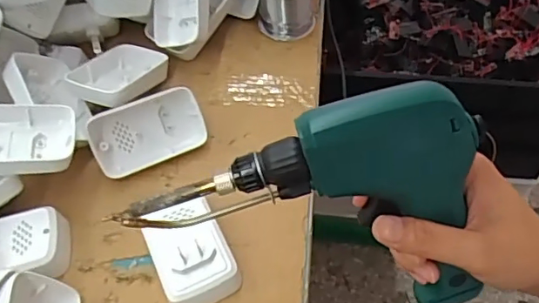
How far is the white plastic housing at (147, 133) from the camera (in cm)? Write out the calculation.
Edge pixels: (92, 152), (200, 110)
Physical size ≈ 10.4 cm
Apparent size = √((200 - 92)² + (152 - 110)²) = 116 px
Focal length ≈ 530 px
Distance from the camera = focal length · physical size / apparent size = 530 · 10.4 / 116 = 47.5 cm
